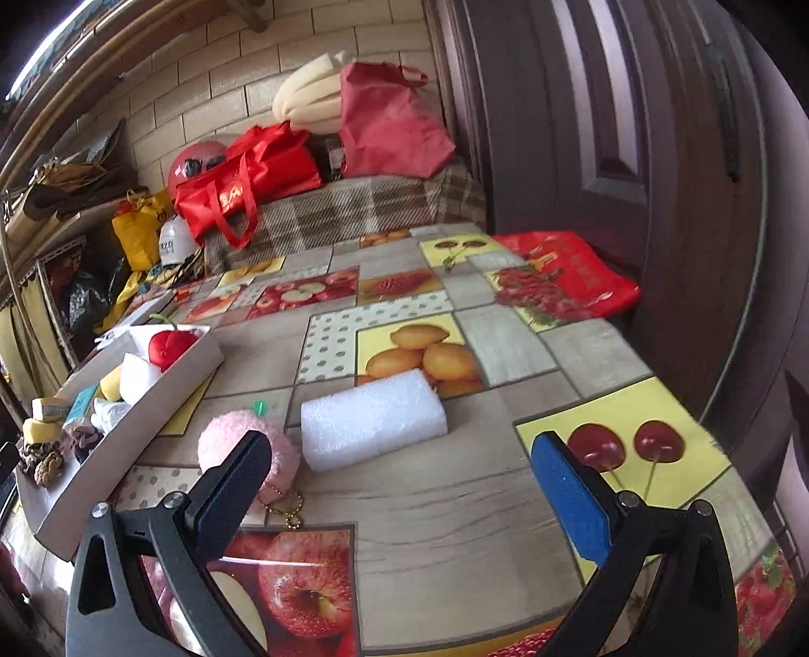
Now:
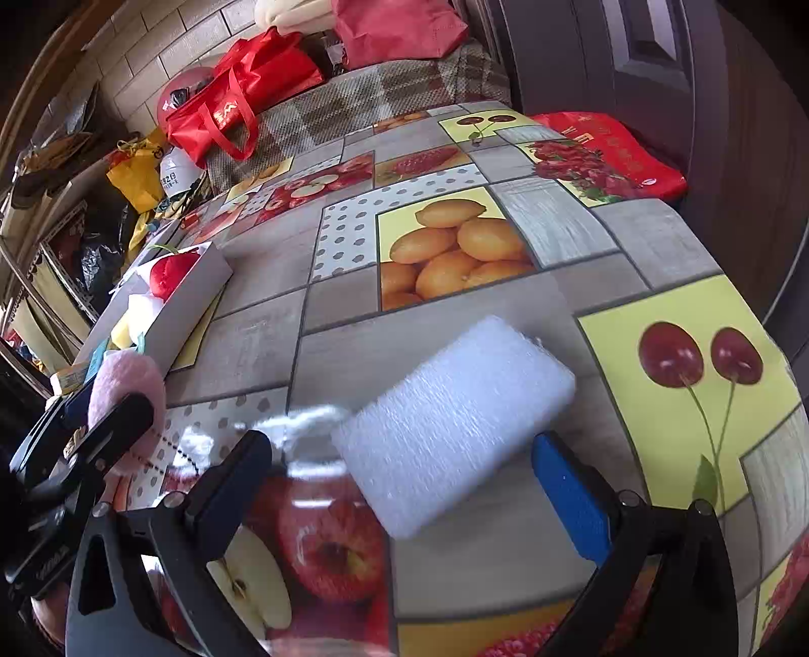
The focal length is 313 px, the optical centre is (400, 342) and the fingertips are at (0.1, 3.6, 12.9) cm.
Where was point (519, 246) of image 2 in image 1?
[473, 368]
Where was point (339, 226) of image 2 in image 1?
[323, 336]
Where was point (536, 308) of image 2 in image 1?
[482, 418]
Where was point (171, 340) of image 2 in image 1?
[163, 407]
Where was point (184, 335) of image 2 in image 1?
[175, 406]
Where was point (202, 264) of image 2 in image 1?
[200, 347]
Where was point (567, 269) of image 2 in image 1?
[510, 387]
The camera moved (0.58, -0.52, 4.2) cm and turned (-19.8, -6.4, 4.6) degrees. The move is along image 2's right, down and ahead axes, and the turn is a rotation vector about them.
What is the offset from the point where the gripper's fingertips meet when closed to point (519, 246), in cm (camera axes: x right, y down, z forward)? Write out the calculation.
In image 1: (473, 368)
Lens distortion: small
Without the rotation = (473, 368) rotated by (19.8, 6.4, -4.6) degrees = (512, 249)
Parallax in x = 512 - 519 = -7 px, too small to triangulate
Depth by eye ~ 18.0 cm
Right of the camera ~ 7.5 cm
Down from the camera ~ -6.0 cm
From the fingertips = (right, down, depth) - fingertips = (7.5, -6.0, 18.0) - (0.1, 3.6, 12.9) = (7.4, -9.6, 5.1) cm
Is that point where the fingertips would close? no
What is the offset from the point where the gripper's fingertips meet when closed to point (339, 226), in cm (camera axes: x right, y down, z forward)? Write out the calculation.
In image 1: (323, 336)
Lens distortion: too large to triangulate
Depth by eye ~ 26.5 cm
Right of the camera ~ -5.6 cm
Down from the camera ~ -10.5 cm
From the fingertips = (right, down, depth) - fingertips = (-5.6, -10.5, 26.5) - (0.1, 3.6, 12.9) = (-5.7, -14.1, 13.6) cm
Is that point where the fingertips would close? no
